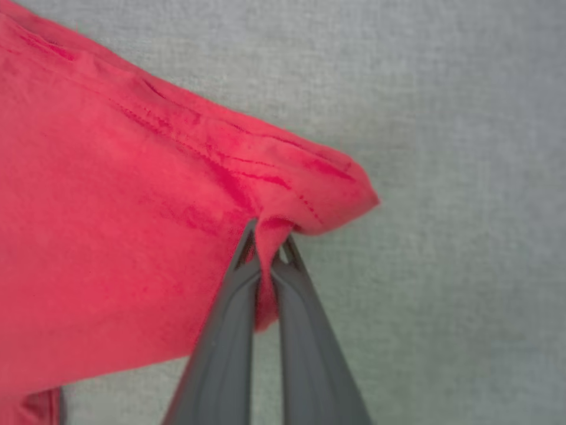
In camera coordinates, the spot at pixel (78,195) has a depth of 13.9 centimetres.
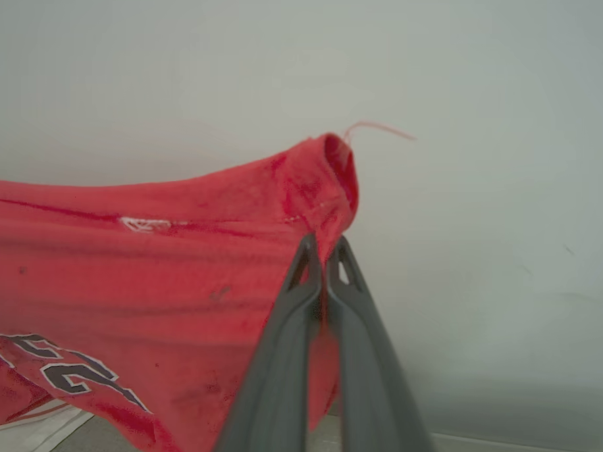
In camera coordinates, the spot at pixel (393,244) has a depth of 26.8 centimetres.
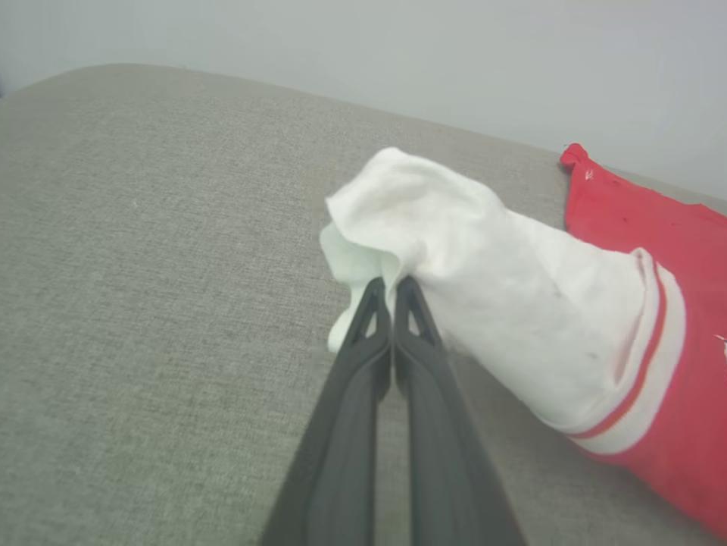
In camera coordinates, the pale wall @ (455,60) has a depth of 49.8 centimetres.
